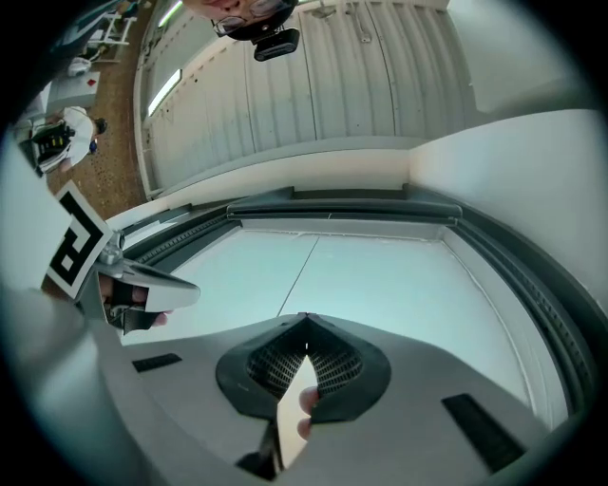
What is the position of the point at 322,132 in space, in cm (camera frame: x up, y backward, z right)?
(108.8, -118.4, 15.6)

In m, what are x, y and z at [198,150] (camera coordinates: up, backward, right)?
(1.435, -1.651, -1.661)

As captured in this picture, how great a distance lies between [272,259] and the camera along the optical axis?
0.37 metres

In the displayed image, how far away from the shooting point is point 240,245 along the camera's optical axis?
0.46m

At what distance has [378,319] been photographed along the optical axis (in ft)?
0.60

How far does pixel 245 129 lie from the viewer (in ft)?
4.42

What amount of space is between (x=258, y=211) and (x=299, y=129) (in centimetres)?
125.8

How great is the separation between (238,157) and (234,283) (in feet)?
6.08

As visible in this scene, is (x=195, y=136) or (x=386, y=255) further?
(x=195, y=136)

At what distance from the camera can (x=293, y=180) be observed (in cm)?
119.5

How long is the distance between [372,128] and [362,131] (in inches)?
3.99

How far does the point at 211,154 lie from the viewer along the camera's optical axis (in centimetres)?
162.4

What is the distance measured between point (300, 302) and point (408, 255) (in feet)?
0.93

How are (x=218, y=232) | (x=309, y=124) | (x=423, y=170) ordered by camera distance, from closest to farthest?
(x=218, y=232) < (x=423, y=170) < (x=309, y=124)

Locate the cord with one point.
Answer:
[302,271]

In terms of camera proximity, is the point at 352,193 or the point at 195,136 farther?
the point at 195,136

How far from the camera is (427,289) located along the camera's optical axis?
21.3cm

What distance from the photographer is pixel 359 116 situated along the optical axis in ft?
3.33
